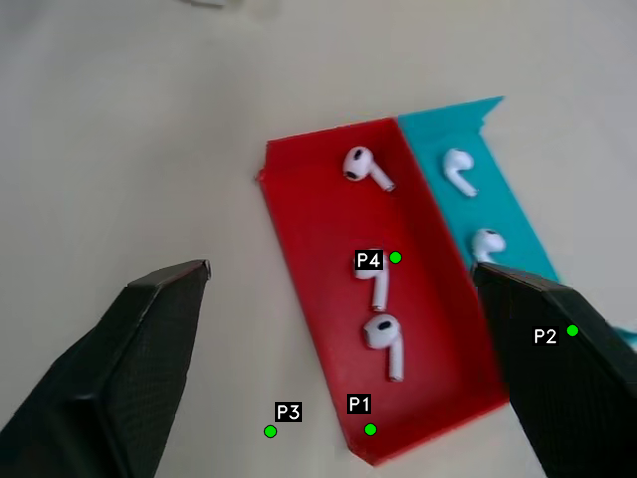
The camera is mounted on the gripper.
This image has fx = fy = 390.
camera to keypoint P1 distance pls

About 0.189 m.

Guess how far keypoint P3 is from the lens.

About 0.180 m.

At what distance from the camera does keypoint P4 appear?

About 0.226 m.

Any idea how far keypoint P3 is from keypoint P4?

About 0.113 m.

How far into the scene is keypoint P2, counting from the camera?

About 0.064 m.

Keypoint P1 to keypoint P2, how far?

About 0.147 m.

